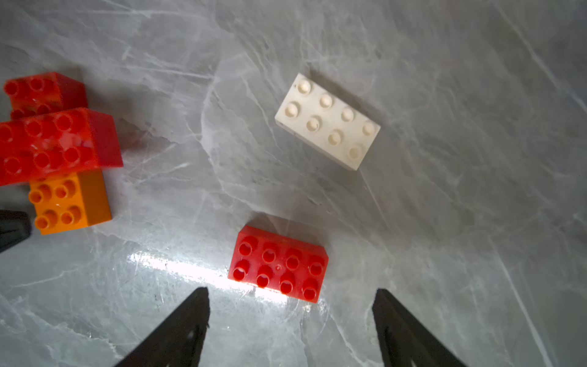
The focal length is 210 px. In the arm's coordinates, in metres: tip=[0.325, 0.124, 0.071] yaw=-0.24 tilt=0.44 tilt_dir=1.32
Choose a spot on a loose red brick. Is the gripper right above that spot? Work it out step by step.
Loose red brick: at (279, 264)
Where the gripper would land: (292, 263)
Offset right in the picture ≈ -0.009 m
Offset up in the picture ≈ -0.002 m
Picture right, in the arm's axes = (cos(yaw), sin(yaw)) = (cos(-0.24), sin(-0.24)) = (0.971, -0.238)
Picture up, in the arm's axes = (-sin(yaw), cos(yaw)) = (0.238, 0.971)
Move = offset right × picture right + offset up × picture up = -0.009 × (0.971, -0.238) + (-0.002) × (0.238, 0.971) = (-0.009, 0.000) m
Target = tip + move = (0.325, 0.124) + (-0.009, 0.000) = (0.316, 0.124) m
Length of the move = √((-0.009)² + 0.000²) = 0.009 m
Lined up (within 0.02 m)? 0.009 < 0.02, so yes
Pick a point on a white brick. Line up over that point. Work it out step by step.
White brick: at (327, 122)
Where the gripper would land: (292, 263)
Offset right in the picture ≈ 0.022 m
Offset up in the picture ≈ 0.086 m
Picture right, in the arm's axes = (cos(yaw), sin(yaw)) = (cos(-0.24), sin(-0.24)) = (0.971, -0.238)
Picture up, in the arm's axes = (-sin(yaw), cos(yaw)) = (0.238, 0.971)
Move = offset right × picture right + offset up × picture up = 0.022 × (0.971, -0.238) + 0.086 × (0.238, 0.971) = (0.042, 0.078) m
Target = tip + move = (0.325, 0.124) + (0.042, 0.078) = (0.367, 0.202) m
Length of the move = √(0.042² + 0.078²) = 0.089 m
Lined up to begin with (within 0.02 m)? 0.089 ≥ 0.02, so no
